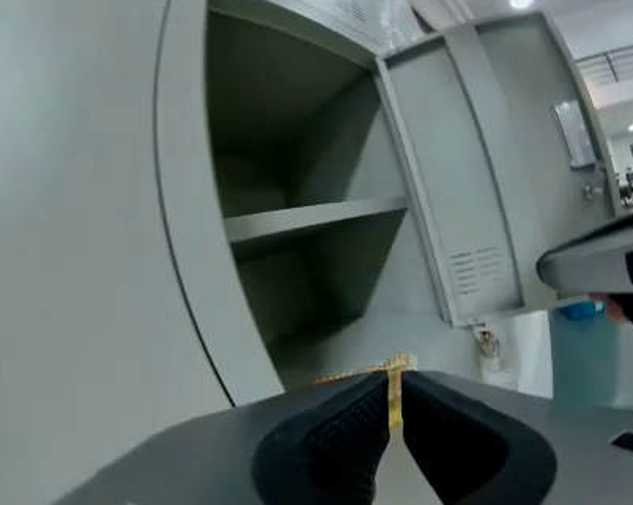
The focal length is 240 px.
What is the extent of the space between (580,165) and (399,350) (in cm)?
34.7

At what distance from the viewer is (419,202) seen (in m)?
0.287

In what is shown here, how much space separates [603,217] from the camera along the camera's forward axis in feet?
0.491

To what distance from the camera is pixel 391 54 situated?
0.272m

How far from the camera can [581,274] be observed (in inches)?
2.96

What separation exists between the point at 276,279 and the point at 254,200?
0.198 metres

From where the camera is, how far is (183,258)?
13.1cm

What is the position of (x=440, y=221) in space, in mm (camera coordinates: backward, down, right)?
(-287, -44, 163)

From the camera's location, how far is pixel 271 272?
0.592 meters

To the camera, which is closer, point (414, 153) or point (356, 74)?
point (414, 153)

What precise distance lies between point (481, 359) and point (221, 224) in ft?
1.290

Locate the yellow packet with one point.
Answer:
[396,395]

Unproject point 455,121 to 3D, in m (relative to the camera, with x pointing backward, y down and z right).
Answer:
(-0.249, -0.176, 0.170)

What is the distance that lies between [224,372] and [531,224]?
331 millimetres

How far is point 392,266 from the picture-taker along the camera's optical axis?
0.407 m

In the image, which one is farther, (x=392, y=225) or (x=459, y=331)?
(x=392, y=225)

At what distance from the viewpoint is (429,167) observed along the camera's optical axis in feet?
0.930
